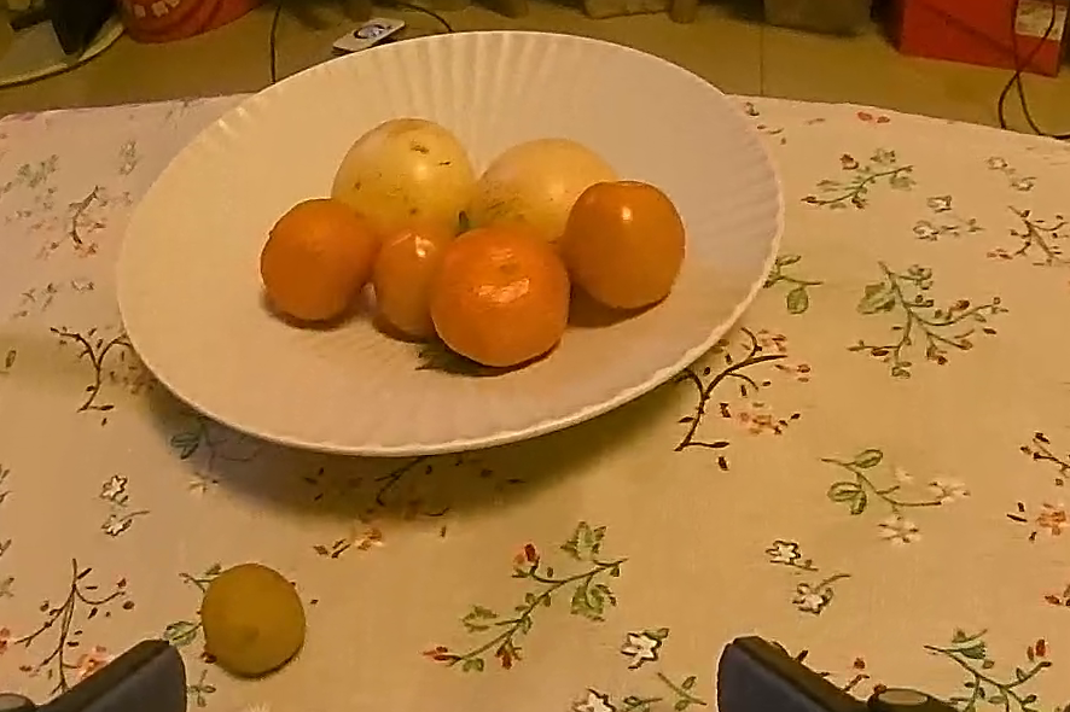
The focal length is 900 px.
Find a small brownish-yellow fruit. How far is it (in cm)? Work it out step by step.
Location: (250, 617)
Opposite edges: (245, 563), (261, 677)
Span in pixels = √((261 - 245)² + (677 - 563)²) = 115 px
True span ≈ 2.9 cm
Distance = focal length × true span / span in pixels = 900 × 2.9 / 115 = 22.7 cm
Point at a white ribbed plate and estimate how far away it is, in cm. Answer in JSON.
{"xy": [216, 313], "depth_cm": 27.3}
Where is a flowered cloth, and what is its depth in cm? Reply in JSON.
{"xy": [1001, 396], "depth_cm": 23.5}
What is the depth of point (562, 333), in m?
0.26
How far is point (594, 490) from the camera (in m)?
0.24
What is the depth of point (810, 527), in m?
0.22
